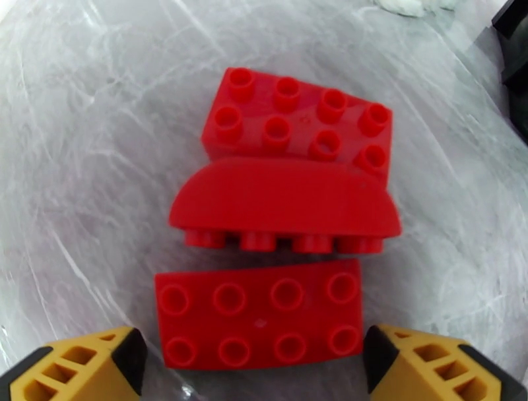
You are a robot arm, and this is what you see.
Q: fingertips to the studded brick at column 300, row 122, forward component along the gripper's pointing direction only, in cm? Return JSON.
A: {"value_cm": 3}
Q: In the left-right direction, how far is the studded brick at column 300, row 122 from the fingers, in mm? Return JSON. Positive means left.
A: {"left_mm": -12}
